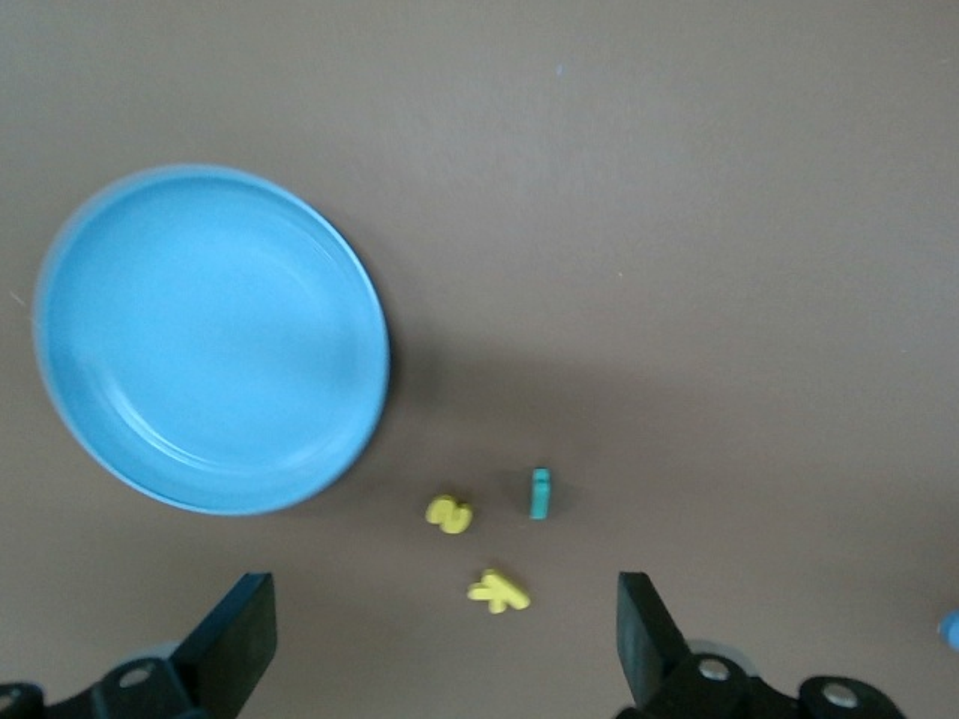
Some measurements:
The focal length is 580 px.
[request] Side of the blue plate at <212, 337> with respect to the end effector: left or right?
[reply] left
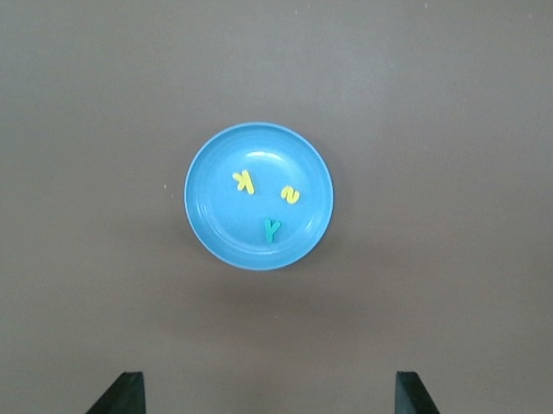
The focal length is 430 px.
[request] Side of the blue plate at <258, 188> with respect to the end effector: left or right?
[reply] left
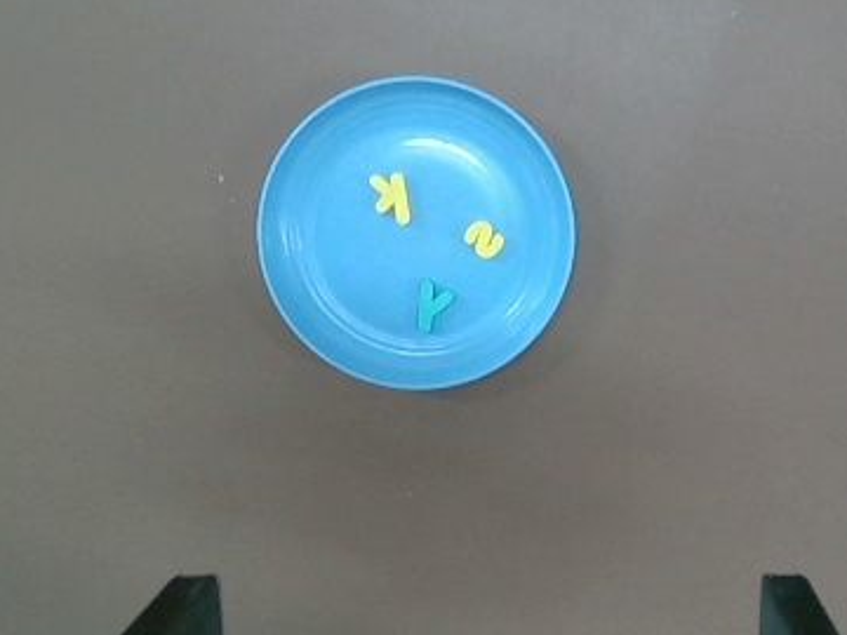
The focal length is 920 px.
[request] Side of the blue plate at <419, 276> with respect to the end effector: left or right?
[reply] left
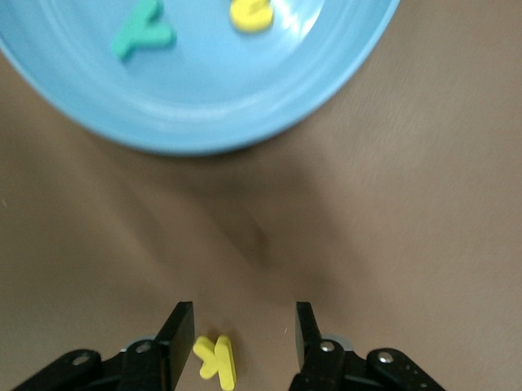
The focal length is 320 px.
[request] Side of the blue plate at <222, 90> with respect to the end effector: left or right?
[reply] left
